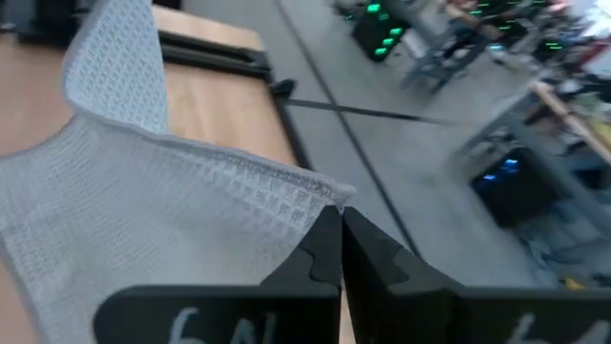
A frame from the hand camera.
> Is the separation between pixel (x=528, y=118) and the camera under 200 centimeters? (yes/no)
no
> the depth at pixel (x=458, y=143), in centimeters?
It's roughly 324.5 centimeters from the lens.
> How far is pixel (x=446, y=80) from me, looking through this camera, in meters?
Around 3.764 meters.
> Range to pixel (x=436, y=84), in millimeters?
It's roughly 3965 millimeters from the lens.
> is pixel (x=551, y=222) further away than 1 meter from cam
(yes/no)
yes
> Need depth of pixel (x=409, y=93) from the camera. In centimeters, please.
Somewhere near 342.5 centimeters.
